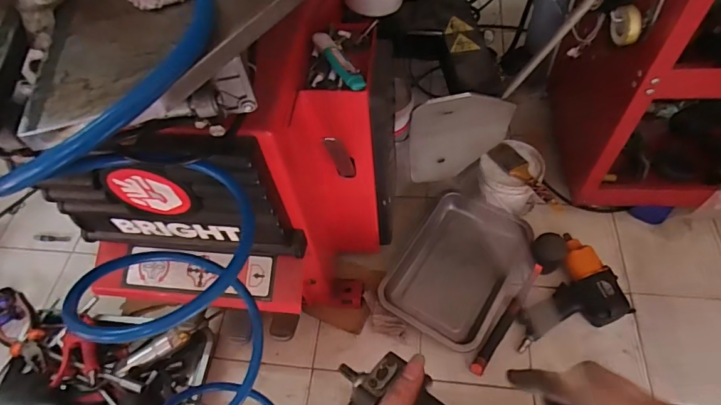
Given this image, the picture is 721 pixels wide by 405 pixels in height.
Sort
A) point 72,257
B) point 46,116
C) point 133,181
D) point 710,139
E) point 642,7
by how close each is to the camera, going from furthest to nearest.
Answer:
point 72,257, point 710,139, point 642,7, point 133,181, point 46,116

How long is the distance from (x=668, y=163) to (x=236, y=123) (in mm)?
890

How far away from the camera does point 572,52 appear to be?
0.887 m

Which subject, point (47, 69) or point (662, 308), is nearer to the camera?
point (47, 69)

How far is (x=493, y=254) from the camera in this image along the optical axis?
100.5 cm

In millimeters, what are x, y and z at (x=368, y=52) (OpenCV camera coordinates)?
(10, -201, 602)

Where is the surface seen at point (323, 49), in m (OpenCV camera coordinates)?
(-0.047, -0.197, 0.579)

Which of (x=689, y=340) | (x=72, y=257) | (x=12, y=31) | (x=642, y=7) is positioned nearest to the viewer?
(x=12, y=31)

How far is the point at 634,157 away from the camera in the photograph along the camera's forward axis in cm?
95.7

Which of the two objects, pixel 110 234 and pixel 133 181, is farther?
pixel 110 234

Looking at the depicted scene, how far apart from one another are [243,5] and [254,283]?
0.460 meters

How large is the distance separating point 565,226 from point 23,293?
3.868 feet

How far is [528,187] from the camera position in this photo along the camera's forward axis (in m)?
0.893

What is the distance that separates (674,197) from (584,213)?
165mm

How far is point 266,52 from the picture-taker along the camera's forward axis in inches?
19.26

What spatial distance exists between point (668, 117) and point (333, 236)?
0.820m

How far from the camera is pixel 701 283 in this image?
2.905ft

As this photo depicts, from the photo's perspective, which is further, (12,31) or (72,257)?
(72,257)

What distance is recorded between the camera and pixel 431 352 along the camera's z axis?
33.50 inches

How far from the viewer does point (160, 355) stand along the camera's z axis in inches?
32.54

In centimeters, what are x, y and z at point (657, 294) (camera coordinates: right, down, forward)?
(58.4, 18.2, 88.4)

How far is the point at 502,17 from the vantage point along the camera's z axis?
138.3 centimetres

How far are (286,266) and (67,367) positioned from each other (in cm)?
48.7
